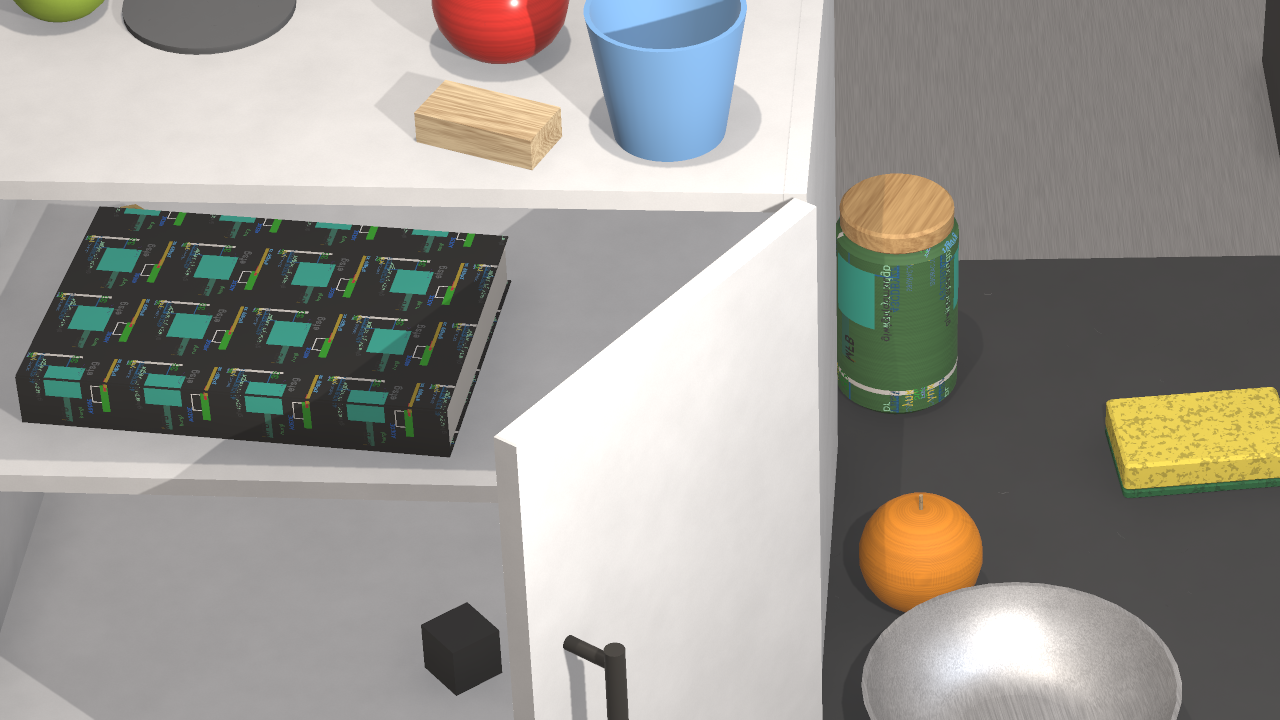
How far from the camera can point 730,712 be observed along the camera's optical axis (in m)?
2.20

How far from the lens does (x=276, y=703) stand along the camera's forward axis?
2.38 metres

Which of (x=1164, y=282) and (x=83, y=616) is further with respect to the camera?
(x=1164, y=282)

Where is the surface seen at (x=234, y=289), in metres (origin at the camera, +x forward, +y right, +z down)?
(2.324, -0.232, -0.040)

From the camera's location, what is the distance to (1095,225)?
4.13m

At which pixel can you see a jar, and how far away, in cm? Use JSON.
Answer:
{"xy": [897, 293], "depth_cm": 253.9}

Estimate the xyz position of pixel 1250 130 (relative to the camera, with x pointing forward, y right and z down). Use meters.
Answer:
(4.256, 0.640, -0.241)

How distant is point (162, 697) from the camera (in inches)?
94.08

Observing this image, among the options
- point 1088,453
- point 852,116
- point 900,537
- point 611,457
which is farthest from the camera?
point 852,116

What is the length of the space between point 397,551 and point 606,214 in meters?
0.25

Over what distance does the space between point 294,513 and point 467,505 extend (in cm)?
10.8

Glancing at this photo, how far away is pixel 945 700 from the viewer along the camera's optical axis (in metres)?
2.37

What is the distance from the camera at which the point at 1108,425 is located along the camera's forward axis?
256.3 cm

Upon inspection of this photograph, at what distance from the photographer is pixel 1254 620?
2.43 m

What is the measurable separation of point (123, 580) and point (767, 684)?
1.523 ft

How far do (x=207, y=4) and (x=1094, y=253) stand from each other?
196.4cm

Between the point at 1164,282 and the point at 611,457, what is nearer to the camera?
the point at 611,457

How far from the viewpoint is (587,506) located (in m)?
2.00
